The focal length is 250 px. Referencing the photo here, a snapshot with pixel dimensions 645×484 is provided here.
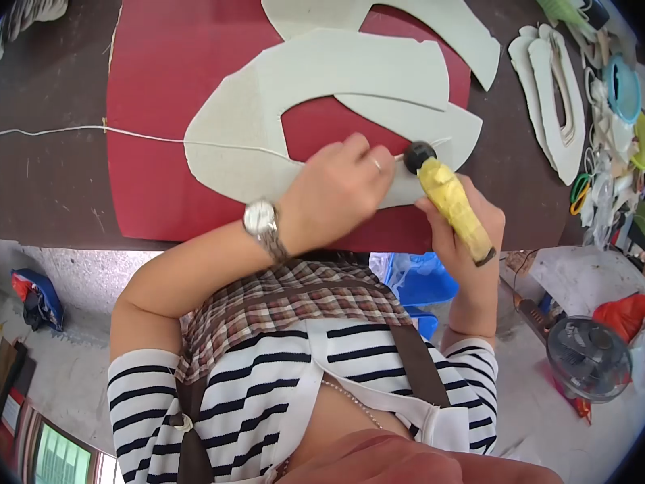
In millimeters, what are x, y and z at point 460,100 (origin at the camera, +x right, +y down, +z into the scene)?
(159, -159, 217)

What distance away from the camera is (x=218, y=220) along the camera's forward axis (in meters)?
0.25

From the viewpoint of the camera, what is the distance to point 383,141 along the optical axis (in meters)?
0.23

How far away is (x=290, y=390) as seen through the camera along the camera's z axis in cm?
17.2

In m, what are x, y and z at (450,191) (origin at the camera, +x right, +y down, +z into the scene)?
(0.098, -0.038, 0.169)

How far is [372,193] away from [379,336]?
130 millimetres

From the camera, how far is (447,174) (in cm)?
16.9

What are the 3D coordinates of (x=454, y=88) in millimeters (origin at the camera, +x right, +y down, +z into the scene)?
(148, -168, 208)

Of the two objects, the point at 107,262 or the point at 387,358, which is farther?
the point at 107,262

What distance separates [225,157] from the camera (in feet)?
0.72

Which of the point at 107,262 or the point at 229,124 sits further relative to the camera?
the point at 107,262

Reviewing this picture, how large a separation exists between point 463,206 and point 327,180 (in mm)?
108

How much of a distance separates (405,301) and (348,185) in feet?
4.61

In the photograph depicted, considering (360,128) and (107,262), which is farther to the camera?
(107,262)

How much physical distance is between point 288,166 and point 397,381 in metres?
0.23

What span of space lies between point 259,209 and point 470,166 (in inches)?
10.56

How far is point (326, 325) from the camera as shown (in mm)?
223

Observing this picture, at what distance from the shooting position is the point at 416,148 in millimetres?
227

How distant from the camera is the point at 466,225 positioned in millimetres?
158

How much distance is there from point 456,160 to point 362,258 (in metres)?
0.30

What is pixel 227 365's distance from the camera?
6.64 inches
